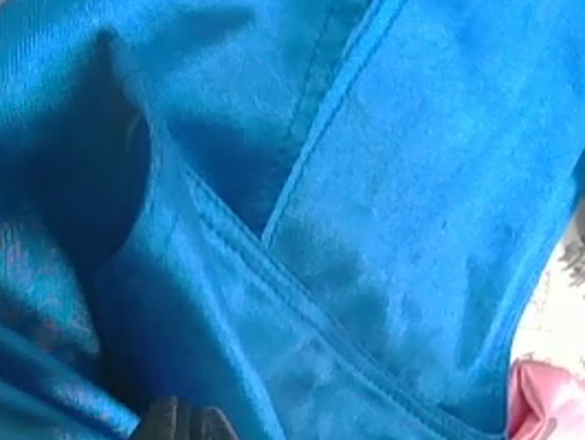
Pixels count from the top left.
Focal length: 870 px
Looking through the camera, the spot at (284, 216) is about 210 mm away.
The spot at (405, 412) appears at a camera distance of 282 mm.
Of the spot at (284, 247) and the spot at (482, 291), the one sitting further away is the spot at (482, 291).
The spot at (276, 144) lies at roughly 187 mm from the camera.
